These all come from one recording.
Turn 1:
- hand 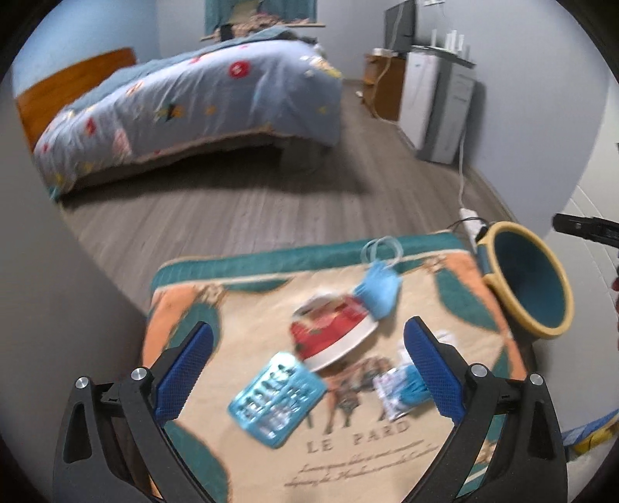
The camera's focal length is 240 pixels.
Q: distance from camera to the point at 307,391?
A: Roughly 225 mm
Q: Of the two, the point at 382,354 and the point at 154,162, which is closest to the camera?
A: The point at 382,354
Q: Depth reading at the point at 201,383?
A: Roughly 228 mm
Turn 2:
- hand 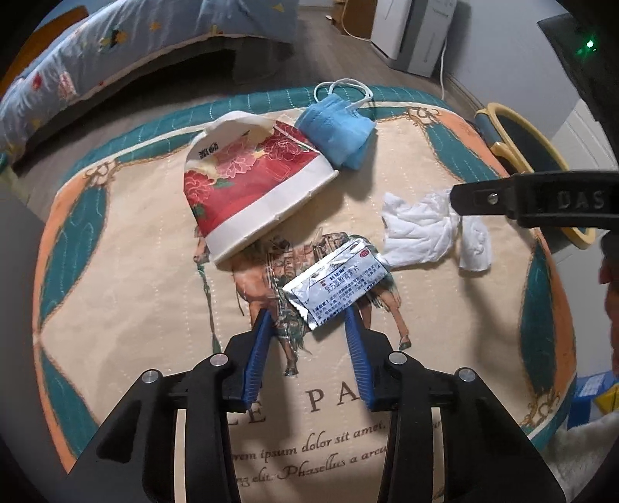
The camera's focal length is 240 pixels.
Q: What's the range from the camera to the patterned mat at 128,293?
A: Roughly 122 mm
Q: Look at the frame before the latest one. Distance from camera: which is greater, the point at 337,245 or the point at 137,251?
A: The point at 137,251
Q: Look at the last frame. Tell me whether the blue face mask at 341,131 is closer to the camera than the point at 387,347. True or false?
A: False
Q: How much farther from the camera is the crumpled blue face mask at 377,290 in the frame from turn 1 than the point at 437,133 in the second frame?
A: 83 mm
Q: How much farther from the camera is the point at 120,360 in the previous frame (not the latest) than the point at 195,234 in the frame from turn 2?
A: 169 mm
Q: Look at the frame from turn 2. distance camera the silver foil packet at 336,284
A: Roughly 124 mm
